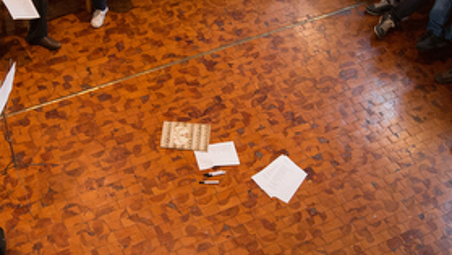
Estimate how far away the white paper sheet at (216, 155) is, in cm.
497.7
